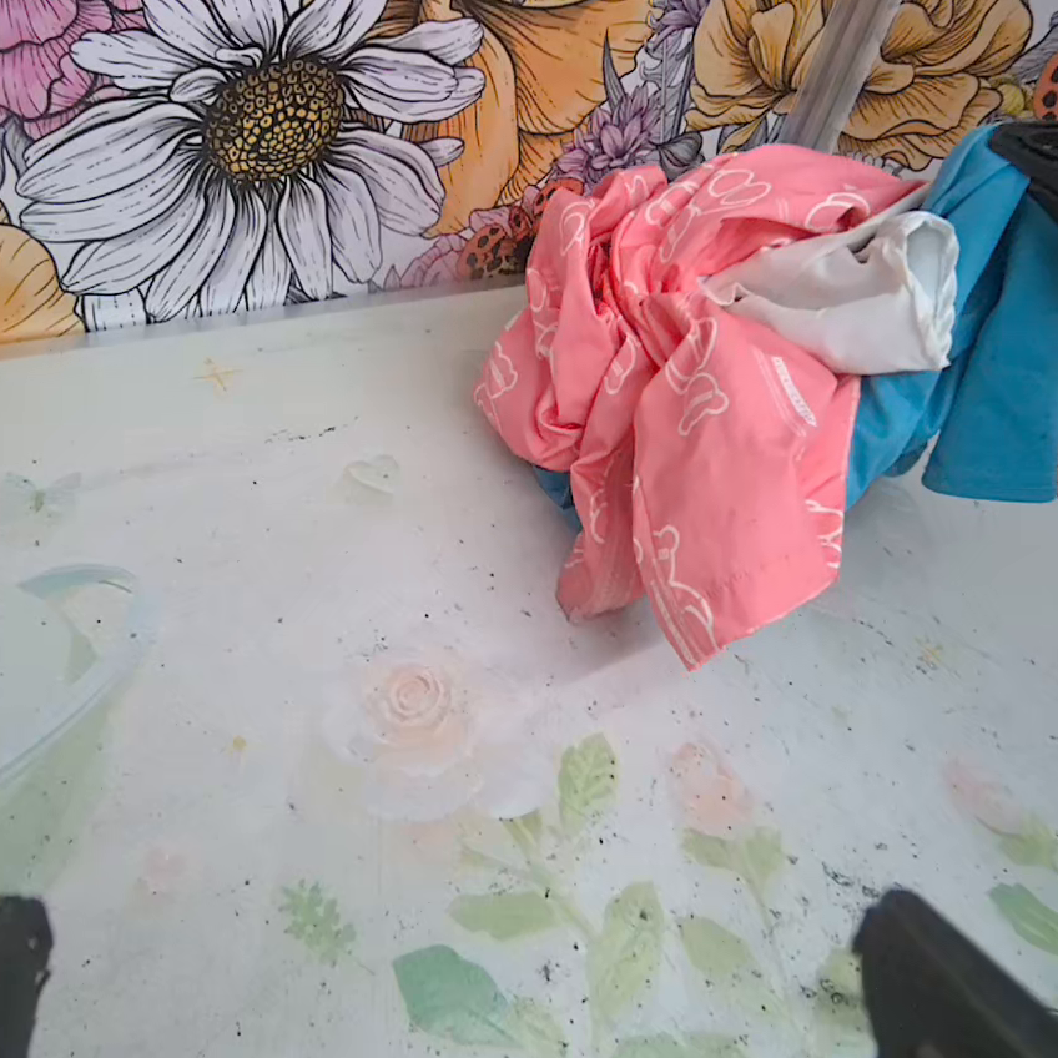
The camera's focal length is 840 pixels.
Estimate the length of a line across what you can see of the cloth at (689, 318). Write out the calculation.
Real size ≈ 23.2 cm
Opposite edges: (632, 600), (722, 159)
Size in the image = √((722 − 632)² + (600 − 159)²) = 450 px
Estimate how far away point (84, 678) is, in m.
0.397
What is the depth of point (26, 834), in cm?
34.3
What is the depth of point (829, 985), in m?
0.362
